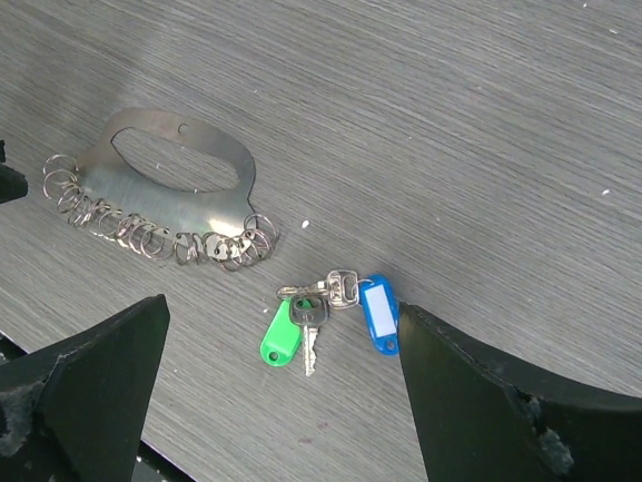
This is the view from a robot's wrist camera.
From the camera's view, is my hand to the left of the blue tag at (x=381, y=307)? True or false?
True.
If the green tag at (x=279, y=344) stays put, which way does the blue tag at (x=381, y=307) go to reach it, right or left?
left
After the gripper moves 5 centimeters in its pointing direction, are the fingertips beyond the point level with the blue tag at (x=381, y=307)? True or false?
False.
